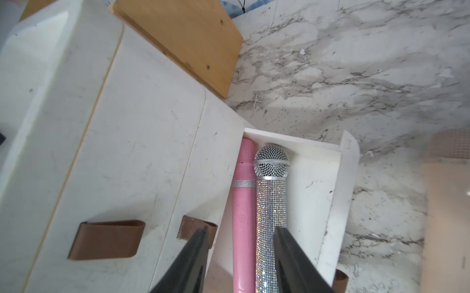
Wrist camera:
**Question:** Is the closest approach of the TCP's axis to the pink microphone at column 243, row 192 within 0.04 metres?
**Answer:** no

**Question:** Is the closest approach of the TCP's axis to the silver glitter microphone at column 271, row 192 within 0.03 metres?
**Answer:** no

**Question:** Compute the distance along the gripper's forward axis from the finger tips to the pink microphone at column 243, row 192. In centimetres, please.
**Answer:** Approximately 12.2 centimetres.

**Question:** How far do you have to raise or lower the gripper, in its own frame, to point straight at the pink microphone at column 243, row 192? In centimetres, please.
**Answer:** The gripper's vertical error to the pink microphone at column 243, row 192, expressed in its own frame, is 7.5 centimetres down.

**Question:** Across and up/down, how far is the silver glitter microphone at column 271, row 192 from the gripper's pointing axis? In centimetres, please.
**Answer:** Move 4.5 centimetres to the right and 5.8 centimetres down.

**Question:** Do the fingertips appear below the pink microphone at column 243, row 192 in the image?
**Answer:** Yes.

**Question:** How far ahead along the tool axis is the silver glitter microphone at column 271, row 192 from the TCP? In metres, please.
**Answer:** 0.102 metres along the approach axis.

